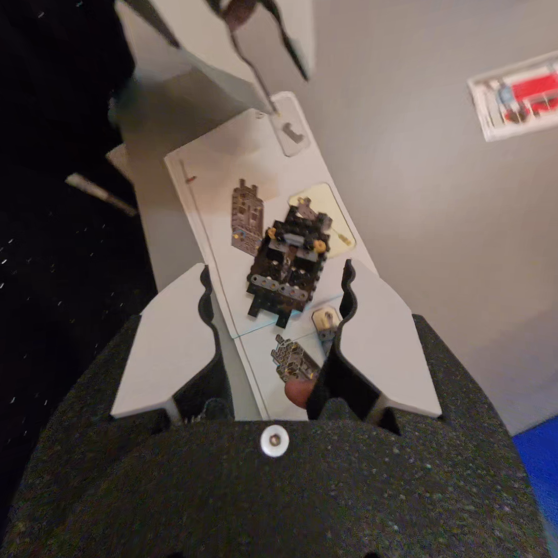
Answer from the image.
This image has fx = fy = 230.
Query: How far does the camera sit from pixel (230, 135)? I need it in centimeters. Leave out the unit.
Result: 21.6
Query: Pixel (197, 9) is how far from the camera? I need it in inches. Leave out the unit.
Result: 4.5
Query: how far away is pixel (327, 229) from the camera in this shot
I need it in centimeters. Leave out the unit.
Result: 19.0
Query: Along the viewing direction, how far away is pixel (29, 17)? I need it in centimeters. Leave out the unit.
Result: 17.1
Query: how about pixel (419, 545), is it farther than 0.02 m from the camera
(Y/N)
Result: Y.
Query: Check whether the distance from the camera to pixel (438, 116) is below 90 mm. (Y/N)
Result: N.
